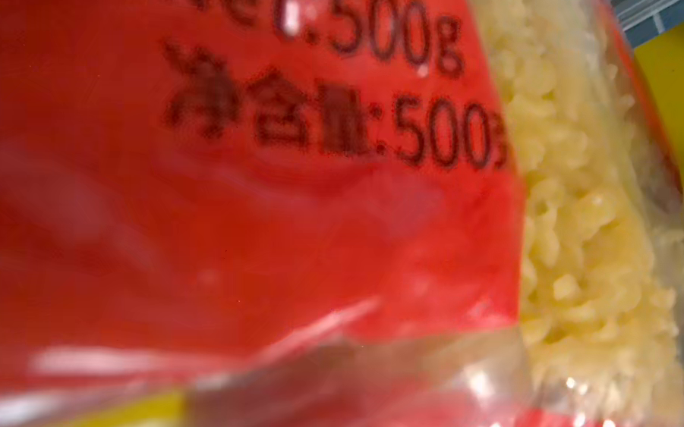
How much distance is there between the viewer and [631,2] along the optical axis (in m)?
0.503

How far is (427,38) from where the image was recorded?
0.053 metres

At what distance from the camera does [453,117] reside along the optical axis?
53 mm

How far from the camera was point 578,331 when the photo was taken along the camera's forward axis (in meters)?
0.069

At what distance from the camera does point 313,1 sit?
5.0cm

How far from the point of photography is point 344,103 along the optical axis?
0.162 ft

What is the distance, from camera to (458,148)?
0.053m

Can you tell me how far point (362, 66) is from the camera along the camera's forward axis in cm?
5.1

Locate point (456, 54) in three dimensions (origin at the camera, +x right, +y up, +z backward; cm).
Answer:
(1.2, 1.5, -5.5)

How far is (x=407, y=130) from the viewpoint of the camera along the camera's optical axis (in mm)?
51
